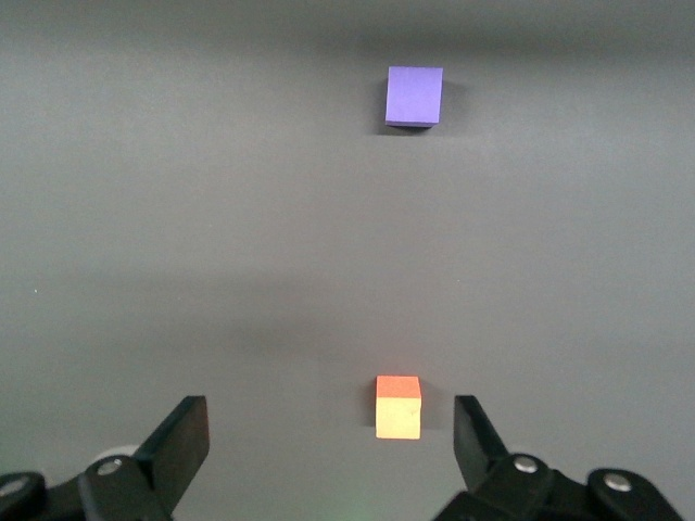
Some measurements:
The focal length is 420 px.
**please estimate depth for the orange block near column 399, row 408
Options: 26.5 cm | 56.9 cm | 261.9 cm | 122.1 cm**
56.9 cm

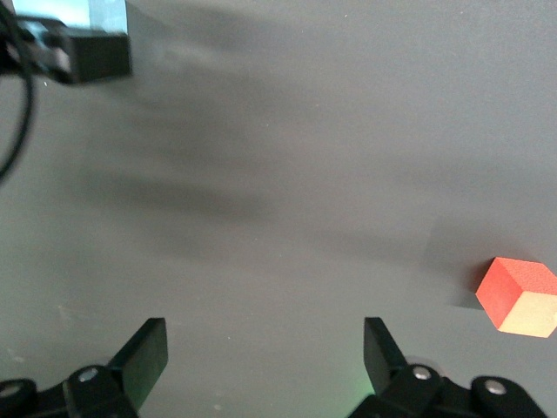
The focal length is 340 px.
**please estimate depth for the orange block near column 517, row 295
Options: 76.0 cm | 36.5 cm | 158.5 cm**
36.5 cm

